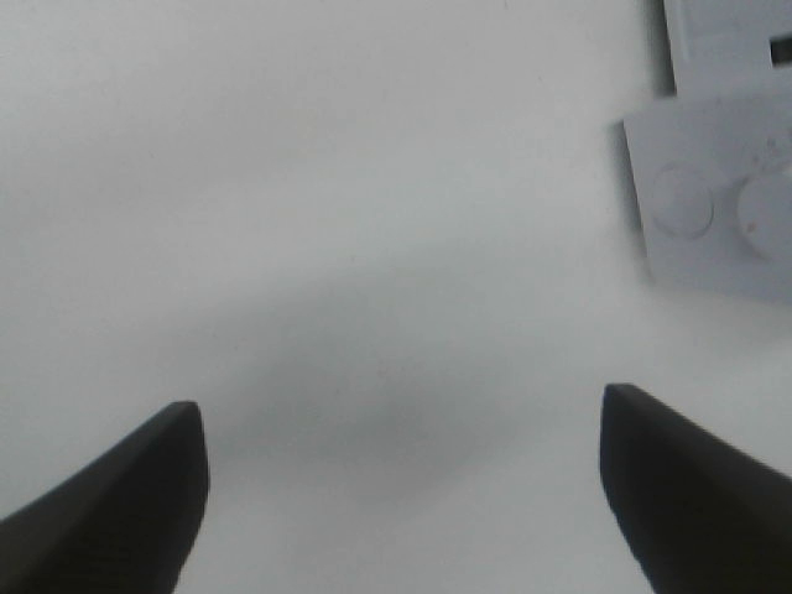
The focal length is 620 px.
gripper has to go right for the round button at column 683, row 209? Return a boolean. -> true
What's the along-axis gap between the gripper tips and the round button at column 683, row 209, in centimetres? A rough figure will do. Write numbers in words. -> seventeen centimetres
